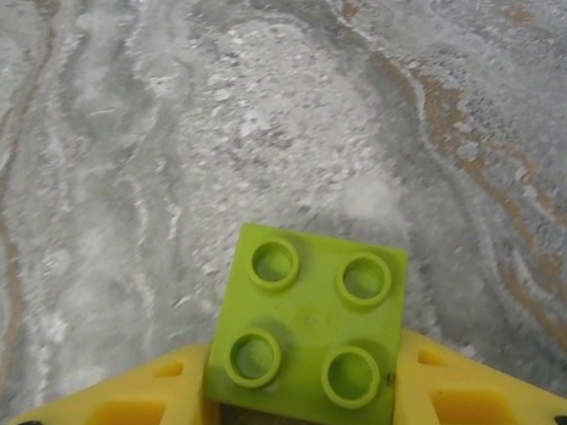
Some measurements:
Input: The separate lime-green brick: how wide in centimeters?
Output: Around 3.1 cm
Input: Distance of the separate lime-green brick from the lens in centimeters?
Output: Around 8.0 cm
